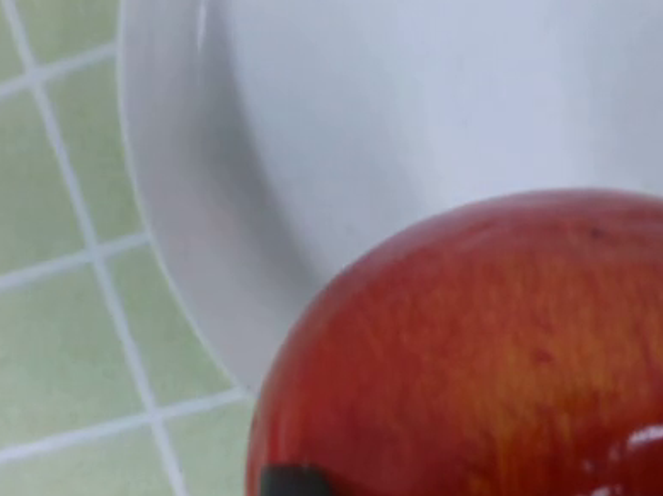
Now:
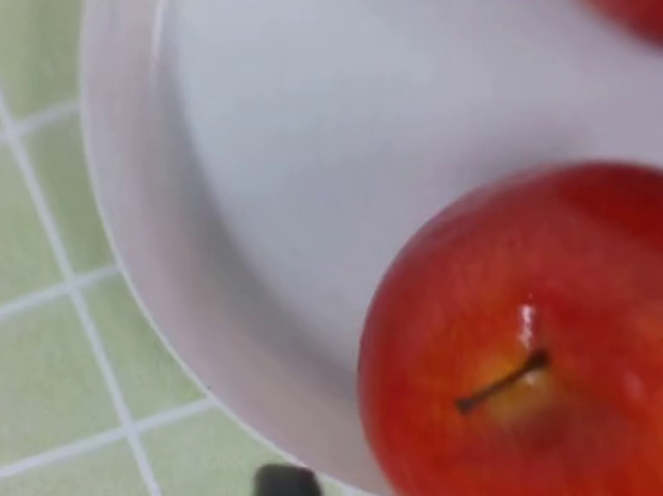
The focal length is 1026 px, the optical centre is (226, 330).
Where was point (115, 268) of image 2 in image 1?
[143, 237]
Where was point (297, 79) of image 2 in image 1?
[367, 32]
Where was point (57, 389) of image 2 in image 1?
[74, 367]
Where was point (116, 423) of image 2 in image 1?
[139, 408]
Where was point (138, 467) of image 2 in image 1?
[161, 458]
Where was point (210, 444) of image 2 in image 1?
[242, 437]
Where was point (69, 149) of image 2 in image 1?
[98, 99]
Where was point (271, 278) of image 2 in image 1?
[322, 259]
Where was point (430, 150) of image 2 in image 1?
[516, 124]
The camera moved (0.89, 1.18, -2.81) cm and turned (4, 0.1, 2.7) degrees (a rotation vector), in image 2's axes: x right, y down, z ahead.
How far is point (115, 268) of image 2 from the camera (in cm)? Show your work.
Same point in image 1: (143, 237)
Lens distortion: small
With the camera's turn undone = (143, 237) rotated by (-4, -0.1, -2.7) degrees = (139, 313)
Disparity in y = 313 - 268 = 45 px
Pixels from centre = 313 - 330 = -17 px
Depth = (focal length * move down - pixels from centre * move ahead) / disparity = (1026 * 1.18 - (-17) * (-2.81)) / 45 = (1210.68 - 47.77) / 45 = 1162.91 / 45 = 25.8 cm
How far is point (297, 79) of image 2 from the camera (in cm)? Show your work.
Same point in image 1: (367, 32)
Lens distortion: small
With the camera's turn undone = (367, 32) rotated by (-4, -0.1, -2.7) degrees = (350, 102)
Disparity in x = 350 - 297 = 53 px
Pixels from centre = 350 - 226 = 124 px
Depth = (focal length * move right - pixels from centre * move ahead) / disparity = (1026 * 0.89 - 124 * (-2.81)) / 53 = (913.14 - (-348.44)) / 53 = 1261.58 / 53 = 23.8 cm
